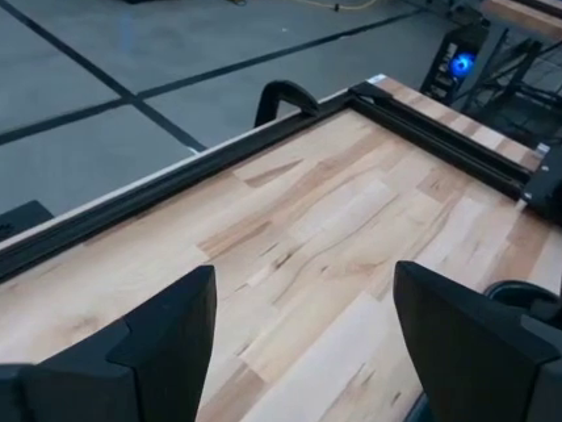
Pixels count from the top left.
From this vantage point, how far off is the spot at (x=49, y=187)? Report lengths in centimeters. Roughly 158.4 centimeters from the viewpoint.
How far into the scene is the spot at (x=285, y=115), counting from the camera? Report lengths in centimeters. About 65.1 centimeters from the camera.
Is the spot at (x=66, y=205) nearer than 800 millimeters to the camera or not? no
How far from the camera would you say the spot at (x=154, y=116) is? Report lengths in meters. Approximately 2.064 meters.
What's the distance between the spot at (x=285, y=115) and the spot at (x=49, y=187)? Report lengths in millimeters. About 1293 millimeters, straight-line.
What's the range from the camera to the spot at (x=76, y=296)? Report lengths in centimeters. The depth is 36.6 centimeters.
